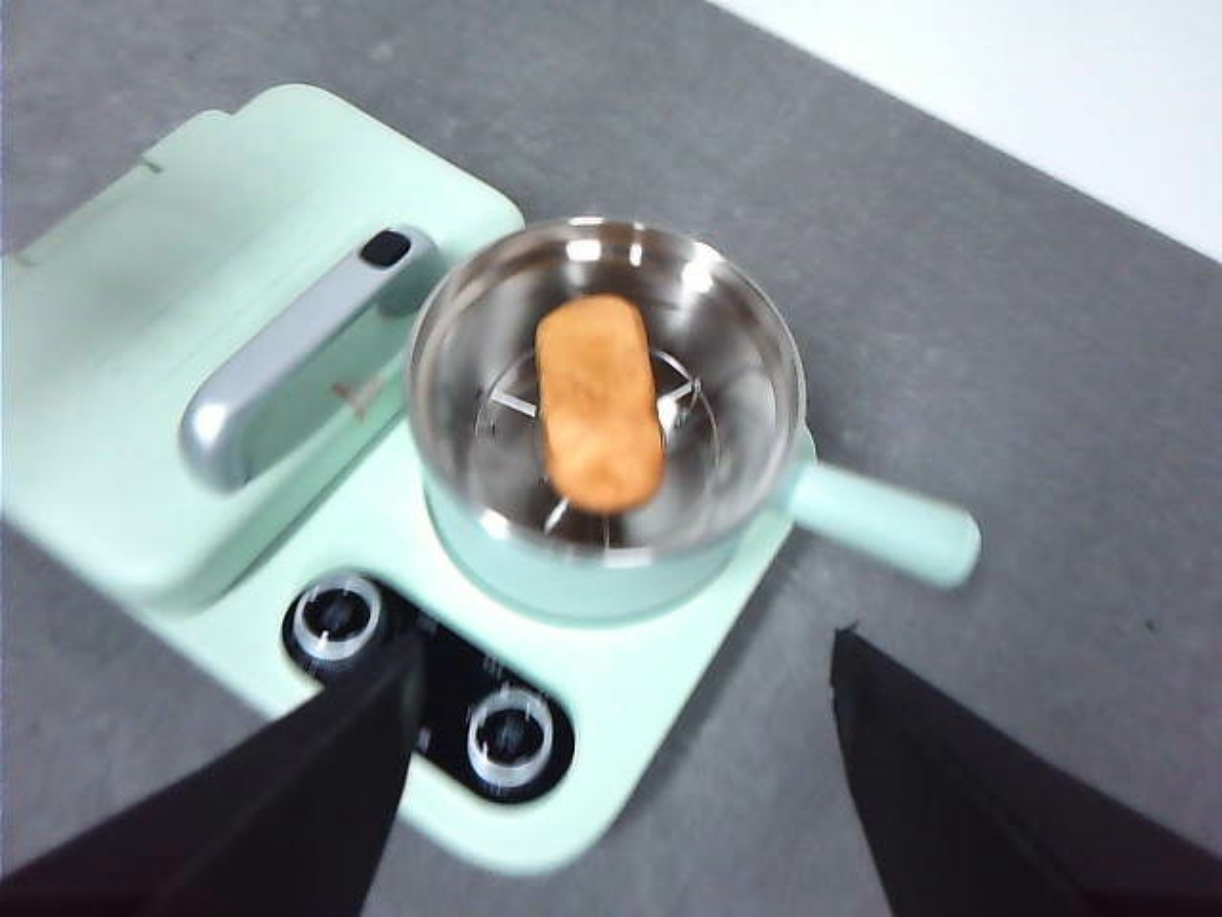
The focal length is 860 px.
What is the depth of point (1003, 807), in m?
0.08
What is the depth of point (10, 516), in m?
0.34
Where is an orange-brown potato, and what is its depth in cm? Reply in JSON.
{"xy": [604, 447], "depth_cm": 32.7}
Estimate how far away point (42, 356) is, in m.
0.36
